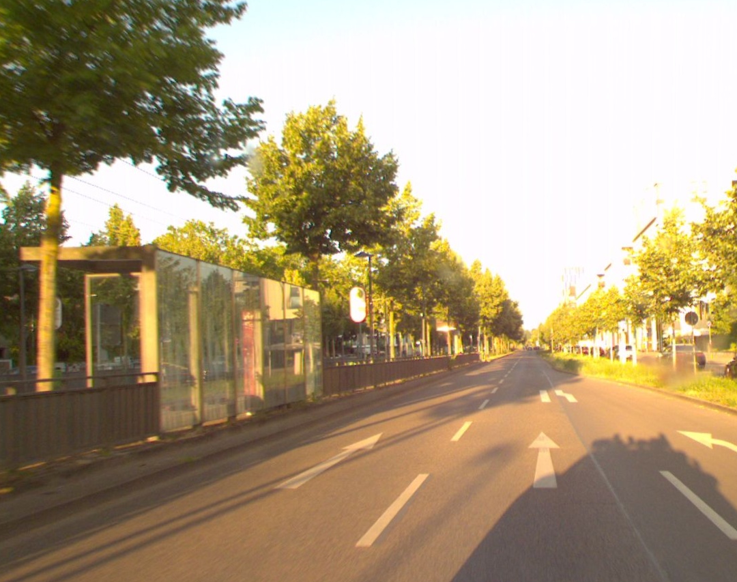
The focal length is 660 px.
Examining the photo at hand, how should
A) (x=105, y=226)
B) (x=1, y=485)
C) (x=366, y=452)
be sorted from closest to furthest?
(x=1, y=485) → (x=366, y=452) → (x=105, y=226)

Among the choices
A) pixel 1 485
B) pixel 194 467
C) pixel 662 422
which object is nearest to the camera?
pixel 1 485

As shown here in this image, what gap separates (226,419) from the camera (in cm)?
1272

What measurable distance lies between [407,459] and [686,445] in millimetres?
4304

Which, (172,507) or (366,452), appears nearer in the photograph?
(172,507)

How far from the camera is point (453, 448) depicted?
1018 centimetres

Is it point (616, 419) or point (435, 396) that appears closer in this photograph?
point (616, 419)

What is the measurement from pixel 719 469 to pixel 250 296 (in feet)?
30.0

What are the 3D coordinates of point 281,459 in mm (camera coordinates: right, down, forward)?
(-1152, 2410, 9887)

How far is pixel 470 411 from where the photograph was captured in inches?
646

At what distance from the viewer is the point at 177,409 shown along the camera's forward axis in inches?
425

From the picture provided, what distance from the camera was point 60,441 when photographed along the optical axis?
8.02 metres

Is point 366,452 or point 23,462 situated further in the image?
point 366,452

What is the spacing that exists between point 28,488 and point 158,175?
4231 millimetres

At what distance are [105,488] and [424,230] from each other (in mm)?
21066

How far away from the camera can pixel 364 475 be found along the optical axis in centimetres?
831

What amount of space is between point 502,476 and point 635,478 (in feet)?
5.20

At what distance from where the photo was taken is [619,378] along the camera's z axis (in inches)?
1058

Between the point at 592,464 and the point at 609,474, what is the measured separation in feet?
2.56

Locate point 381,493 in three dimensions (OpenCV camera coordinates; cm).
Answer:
(18, 216, 715)

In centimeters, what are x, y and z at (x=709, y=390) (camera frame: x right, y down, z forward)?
(983, 280, 1735)

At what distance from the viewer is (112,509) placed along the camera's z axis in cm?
725

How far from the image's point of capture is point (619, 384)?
2564cm
